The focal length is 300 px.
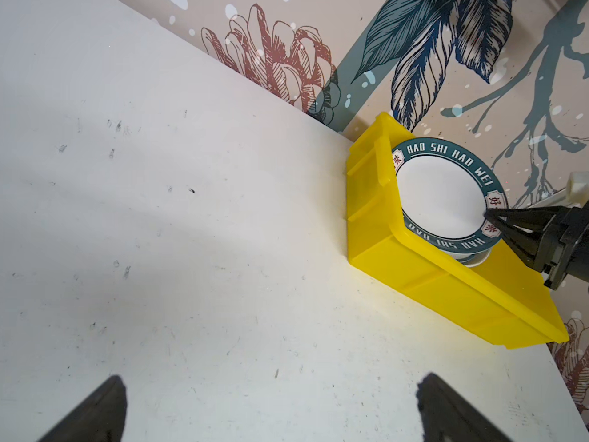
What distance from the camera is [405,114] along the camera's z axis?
60.0 centimetres

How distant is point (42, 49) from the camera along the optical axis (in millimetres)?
291

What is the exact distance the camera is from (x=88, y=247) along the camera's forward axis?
23.0 centimetres

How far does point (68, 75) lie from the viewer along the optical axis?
294 millimetres

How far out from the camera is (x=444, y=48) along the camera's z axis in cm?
51.2

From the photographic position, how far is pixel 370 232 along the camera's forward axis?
392 mm

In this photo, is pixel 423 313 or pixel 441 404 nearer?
pixel 441 404

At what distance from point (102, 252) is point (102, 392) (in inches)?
7.40

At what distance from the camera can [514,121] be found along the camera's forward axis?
627 mm

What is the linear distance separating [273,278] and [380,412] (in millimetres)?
175

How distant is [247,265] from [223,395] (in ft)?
0.383

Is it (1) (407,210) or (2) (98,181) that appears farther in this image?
(1) (407,210)

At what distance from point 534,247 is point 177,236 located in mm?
415

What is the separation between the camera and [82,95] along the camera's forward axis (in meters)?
0.293

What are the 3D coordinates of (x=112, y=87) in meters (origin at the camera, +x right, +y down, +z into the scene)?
(-0.205, -0.141, 0.321)

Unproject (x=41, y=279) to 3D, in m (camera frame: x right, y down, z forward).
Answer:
(-0.182, 0.039, 0.202)

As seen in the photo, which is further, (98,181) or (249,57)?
(249,57)
